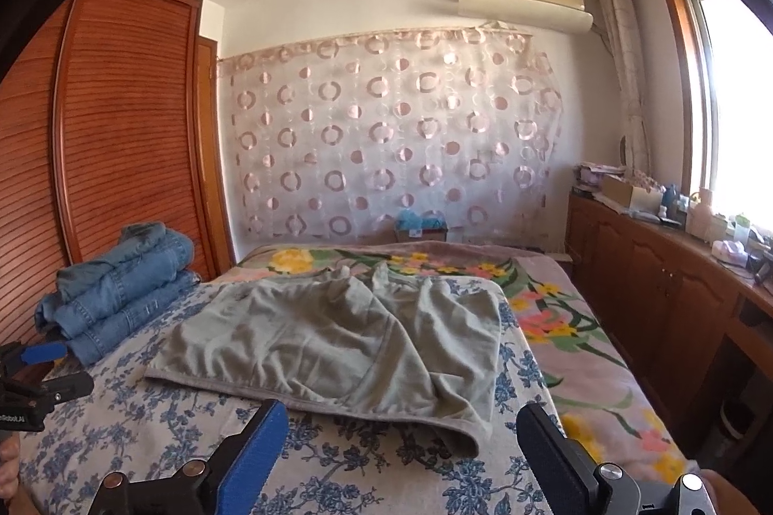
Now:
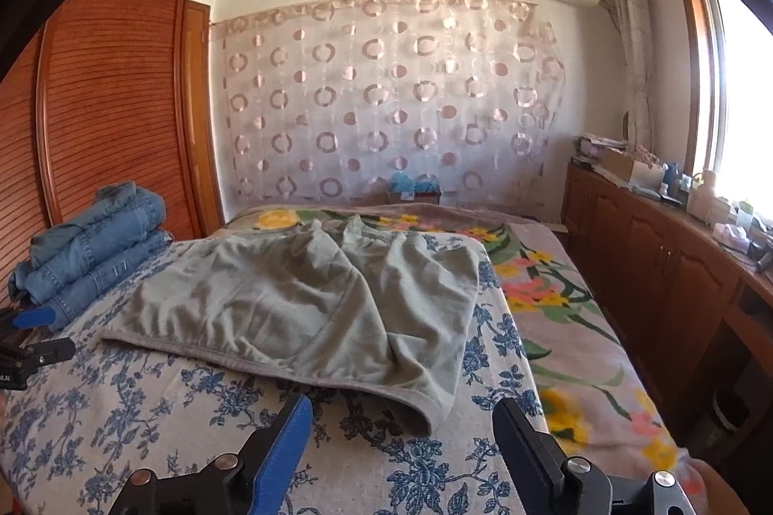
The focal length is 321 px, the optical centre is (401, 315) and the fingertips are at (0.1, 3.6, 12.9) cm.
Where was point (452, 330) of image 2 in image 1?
[484, 368]
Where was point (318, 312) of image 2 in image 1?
[362, 355]
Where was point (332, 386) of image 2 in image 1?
[388, 420]
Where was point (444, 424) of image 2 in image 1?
[485, 447]
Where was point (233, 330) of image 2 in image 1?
[283, 372]
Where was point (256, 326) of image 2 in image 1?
[306, 369]
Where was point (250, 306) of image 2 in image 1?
[298, 350]
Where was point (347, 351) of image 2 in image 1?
[397, 390]
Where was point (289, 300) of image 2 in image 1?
[333, 343]
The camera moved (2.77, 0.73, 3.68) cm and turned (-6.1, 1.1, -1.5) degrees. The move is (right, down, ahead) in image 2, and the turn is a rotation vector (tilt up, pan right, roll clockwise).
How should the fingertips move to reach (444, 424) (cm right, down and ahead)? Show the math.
Same point in image 1: (485, 447)
Lens distortion: too large to triangulate
Depth ≈ 18.5 cm
Right of the camera ≈ 2.6 cm
Down from the camera ≈ 6.6 cm
Offset = (right, down, depth) - fingertips = (2.6, 6.6, 18.5) - (0.1, 3.6, 12.9) = (2.5, 3.0, 5.6) cm
If I closed now, would that point be between the fingertips? no
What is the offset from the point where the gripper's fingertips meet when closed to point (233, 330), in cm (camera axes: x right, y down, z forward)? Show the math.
Same point in image 1: (283, 372)
Lens distortion: too large to triangulate
Depth ≈ 24.6 cm
Right of the camera ≈ -14.4 cm
Down from the camera ≈ 1.3 cm
Offset = (right, down, depth) - fingertips = (-14.4, 1.3, 24.6) - (0.1, 3.6, 12.9) = (-14.5, -2.3, 11.7) cm
If I closed now, would that point be between the fingertips? no
